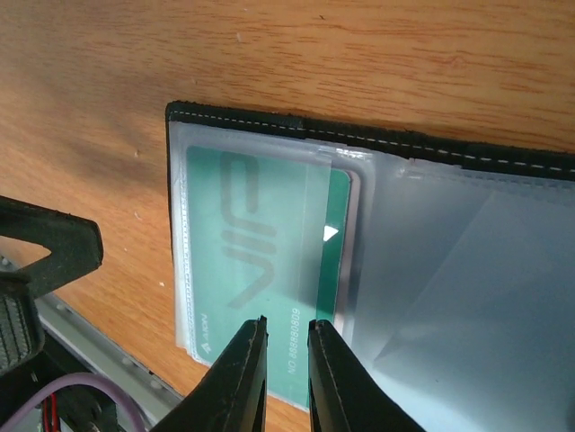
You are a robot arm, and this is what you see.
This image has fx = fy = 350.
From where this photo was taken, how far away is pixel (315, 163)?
Looks like 9.3 cm.
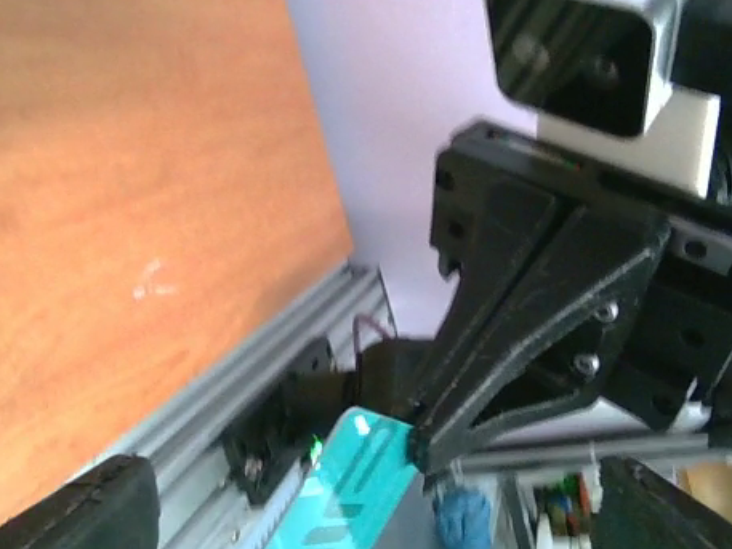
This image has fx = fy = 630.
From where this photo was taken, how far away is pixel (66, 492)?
Looks like 7.9 cm.
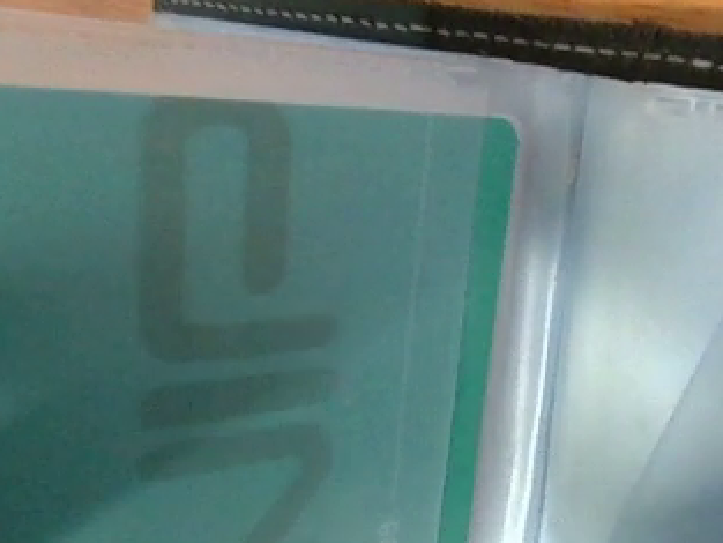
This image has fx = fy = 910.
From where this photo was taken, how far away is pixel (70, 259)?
Looks like 7.3 cm.
